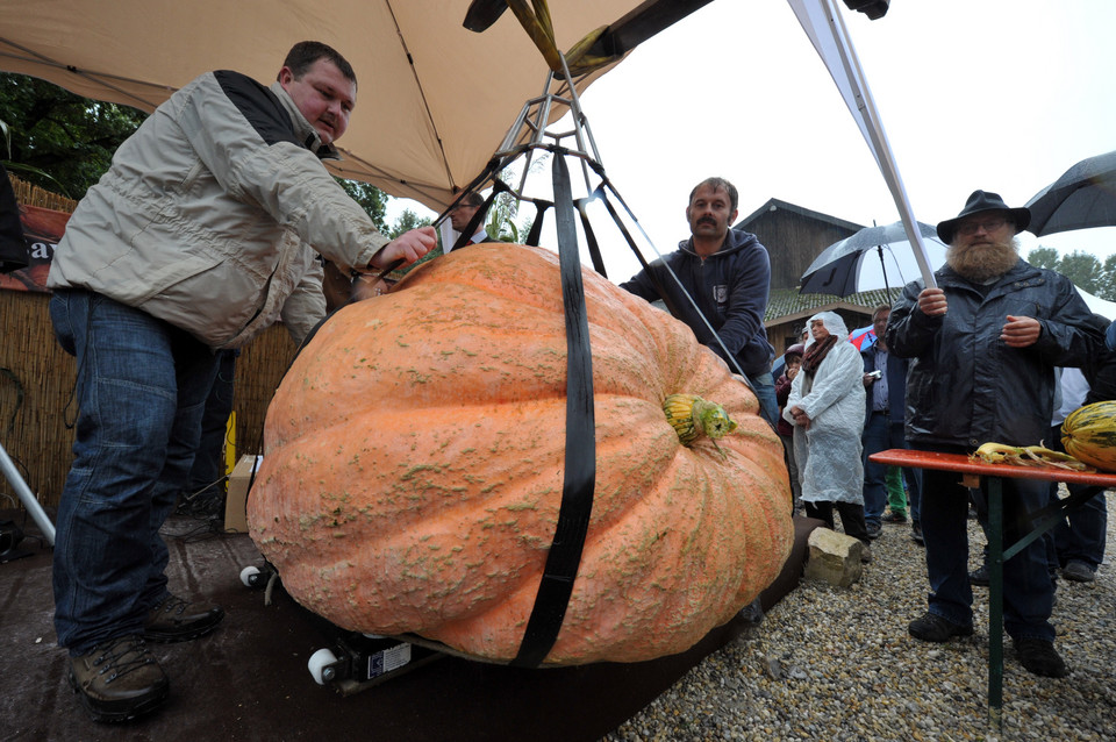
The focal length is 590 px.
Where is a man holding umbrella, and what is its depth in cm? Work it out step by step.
Pixel: (984, 404)
Edges: (984, 191), (1029, 669)
Apparent span = √((1029 − 984)² + (669 − 191)²) = 480 px
Real span ≈ 186.3 cm
Depth = focal length × real span ÷ apparent span = 590 × 186.3 ÷ 480 = 229.0 cm
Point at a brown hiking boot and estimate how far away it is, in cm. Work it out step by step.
Pixel: (119, 679)
Edges: (69, 675), (170, 685)
Apparent span = √((170 − 69)² + (685 − 675)²) = 101 px
Real span ≈ 22.2 cm
Depth = focal length × real span ÷ apparent span = 590 × 22.2 ÷ 101 = 129.7 cm
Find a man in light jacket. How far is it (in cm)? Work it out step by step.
Pixel: (169, 321)
Edges: (71, 684), (294, 47)
Apparent span = √((294 − 71)² + (684 − 47)²) = 675 px
Real span ≈ 167.2 cm
Depth = focal length × real span ÷ apparent span = 590 × 167.2 ÷ 675 = 146.1 cm
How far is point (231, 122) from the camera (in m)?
1.426
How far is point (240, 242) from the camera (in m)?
1.536
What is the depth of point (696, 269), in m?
2.636
